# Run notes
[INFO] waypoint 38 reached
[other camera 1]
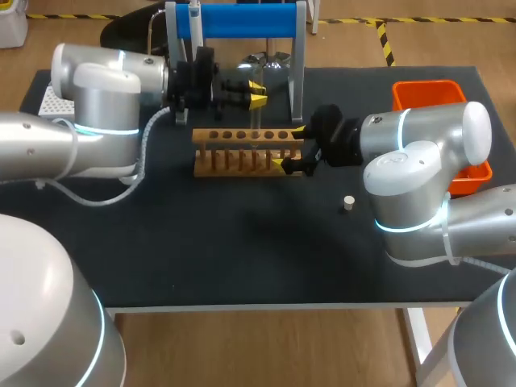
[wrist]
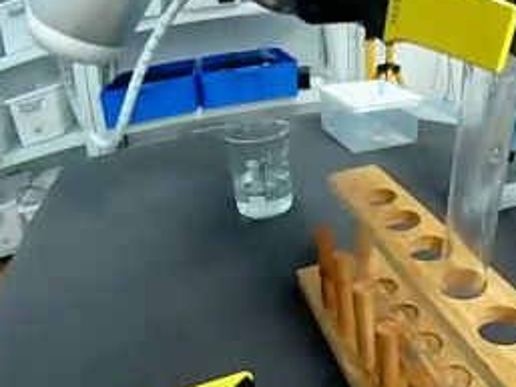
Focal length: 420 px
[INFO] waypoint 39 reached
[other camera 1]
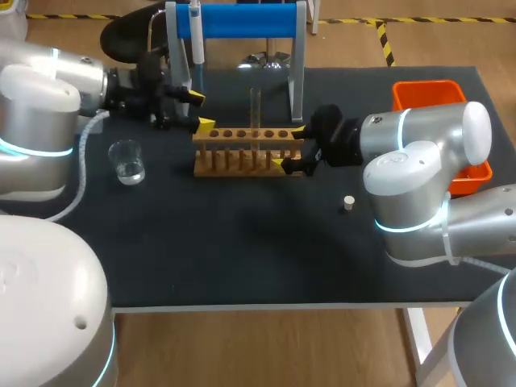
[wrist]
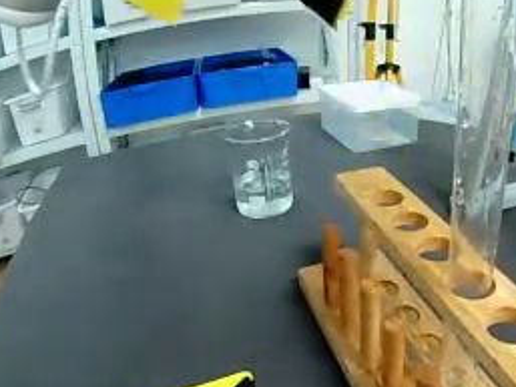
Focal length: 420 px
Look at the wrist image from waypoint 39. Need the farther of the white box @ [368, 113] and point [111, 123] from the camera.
Point [111, 123].

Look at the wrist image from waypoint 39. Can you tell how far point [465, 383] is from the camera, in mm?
186 millimeters.

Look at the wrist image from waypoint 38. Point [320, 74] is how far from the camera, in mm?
2221 millimeters.

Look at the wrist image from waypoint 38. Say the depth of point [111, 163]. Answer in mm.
650 millimeters.

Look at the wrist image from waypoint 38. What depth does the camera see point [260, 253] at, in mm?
367 millimeters.

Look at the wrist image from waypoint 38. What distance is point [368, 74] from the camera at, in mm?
1752 millimeters.

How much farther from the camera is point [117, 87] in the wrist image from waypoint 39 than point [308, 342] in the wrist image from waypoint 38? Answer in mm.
1650 millimeters.

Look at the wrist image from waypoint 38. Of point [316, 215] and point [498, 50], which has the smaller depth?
Point [498, 50].

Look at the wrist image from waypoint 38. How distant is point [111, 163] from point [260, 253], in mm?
384 millimeters.

